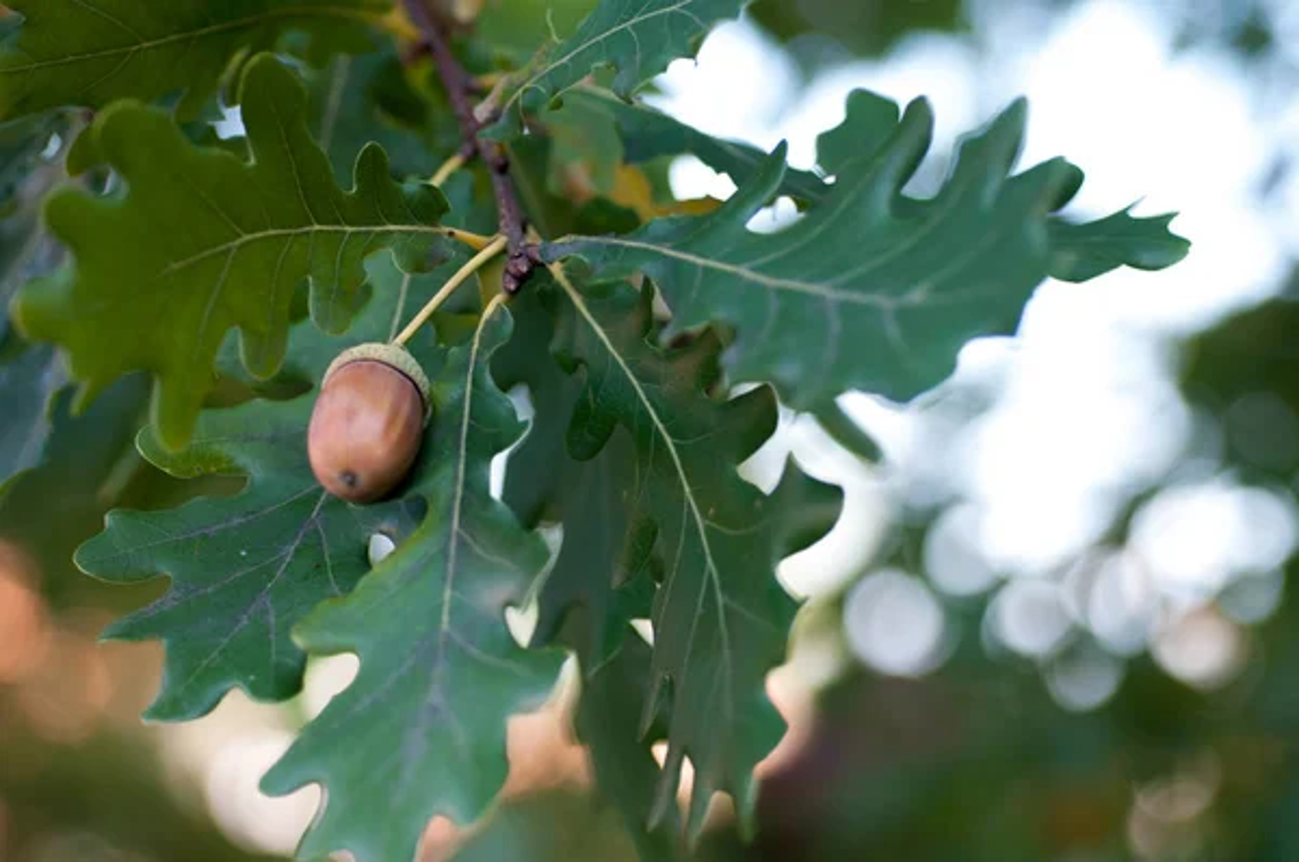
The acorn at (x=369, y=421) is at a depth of 308 millimetres.
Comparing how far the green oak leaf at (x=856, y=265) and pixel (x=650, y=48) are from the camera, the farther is pixel (x=650, y=48).
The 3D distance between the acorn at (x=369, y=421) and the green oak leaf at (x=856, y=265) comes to 84 millimetres.
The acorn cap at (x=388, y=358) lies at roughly 322 millimetres from the camera.
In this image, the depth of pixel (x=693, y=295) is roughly 299 millimetres.
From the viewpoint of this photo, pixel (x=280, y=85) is 311 millimetres away.
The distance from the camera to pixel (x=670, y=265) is 308 millimetres.
